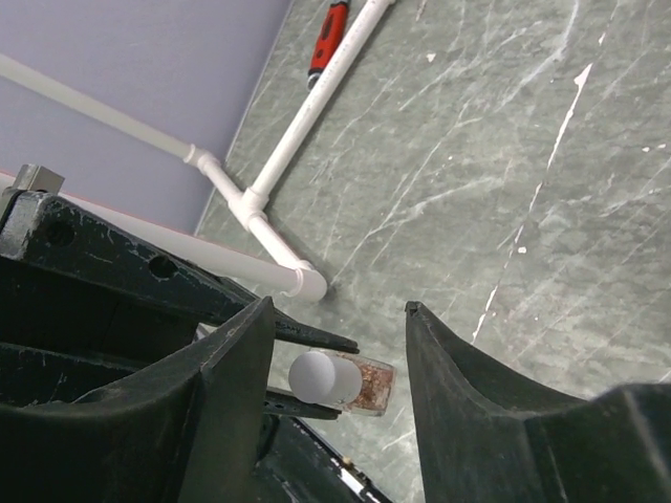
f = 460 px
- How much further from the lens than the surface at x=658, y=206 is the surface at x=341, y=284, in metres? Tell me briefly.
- 0.190 m, approximately.
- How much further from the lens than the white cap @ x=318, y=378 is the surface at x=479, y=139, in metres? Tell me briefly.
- 0.289 m, approximately.
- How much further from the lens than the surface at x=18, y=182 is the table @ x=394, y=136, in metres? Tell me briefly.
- 0.374 m, approximately.
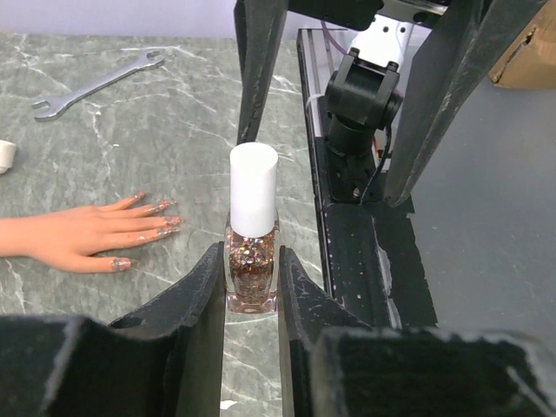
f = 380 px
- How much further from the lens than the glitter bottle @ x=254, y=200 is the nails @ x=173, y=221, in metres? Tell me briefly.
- 0.339 m, approximately.
